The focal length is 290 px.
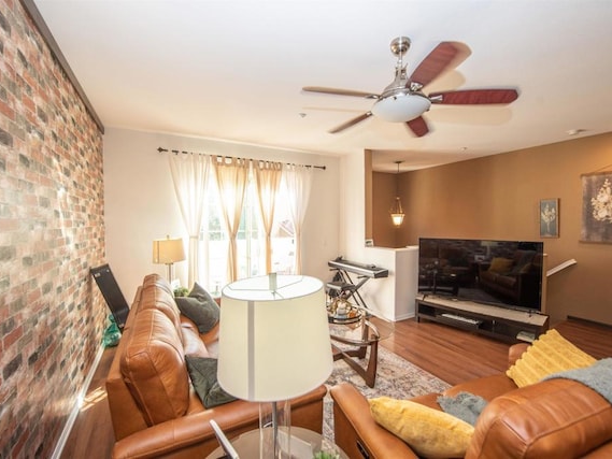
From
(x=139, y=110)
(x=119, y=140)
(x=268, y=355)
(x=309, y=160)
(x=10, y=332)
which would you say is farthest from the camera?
(x=309, y=160)

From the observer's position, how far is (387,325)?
3.01 metres

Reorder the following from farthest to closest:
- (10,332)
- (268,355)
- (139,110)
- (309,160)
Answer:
(309,160), (139,110), (10,332), (268,355)

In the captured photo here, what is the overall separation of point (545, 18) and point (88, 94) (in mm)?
3573

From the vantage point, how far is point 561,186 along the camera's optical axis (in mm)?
4128

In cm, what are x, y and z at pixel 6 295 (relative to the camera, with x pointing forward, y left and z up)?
(134, 130, -29)

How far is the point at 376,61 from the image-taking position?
2116 mm

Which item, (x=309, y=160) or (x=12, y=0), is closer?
(x=12, y=0)

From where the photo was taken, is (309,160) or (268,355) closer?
(268,355)

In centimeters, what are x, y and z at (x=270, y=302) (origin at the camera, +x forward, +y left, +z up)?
(79, 9, -20)

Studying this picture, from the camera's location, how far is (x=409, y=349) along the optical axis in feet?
10.8

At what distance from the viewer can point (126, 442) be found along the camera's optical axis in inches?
46.9

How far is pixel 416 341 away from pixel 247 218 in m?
2.94

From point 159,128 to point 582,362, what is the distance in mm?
4514

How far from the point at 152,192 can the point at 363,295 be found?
352cm

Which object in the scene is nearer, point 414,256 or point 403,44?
point 403,44

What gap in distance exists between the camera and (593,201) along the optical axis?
12.5ft

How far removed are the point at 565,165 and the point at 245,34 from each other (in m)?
4.71

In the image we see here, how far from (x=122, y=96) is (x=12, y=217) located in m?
1.88

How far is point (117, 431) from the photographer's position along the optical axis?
1281mm

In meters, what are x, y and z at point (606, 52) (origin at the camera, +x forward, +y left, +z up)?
(1.92, -2.06, 1.22)

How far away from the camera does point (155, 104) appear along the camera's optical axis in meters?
3.03

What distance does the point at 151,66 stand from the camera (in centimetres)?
227
